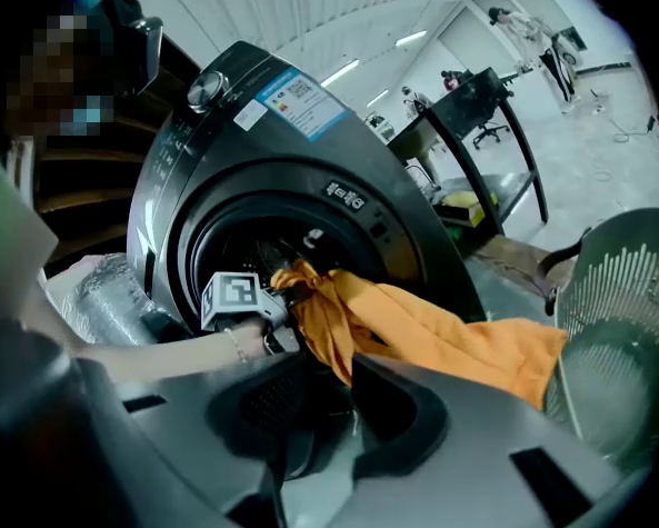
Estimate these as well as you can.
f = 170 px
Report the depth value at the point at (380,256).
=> 24.7cm
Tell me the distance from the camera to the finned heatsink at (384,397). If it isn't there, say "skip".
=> skip
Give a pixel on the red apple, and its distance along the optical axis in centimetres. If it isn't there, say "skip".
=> skip
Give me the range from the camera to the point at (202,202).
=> 21.4cm
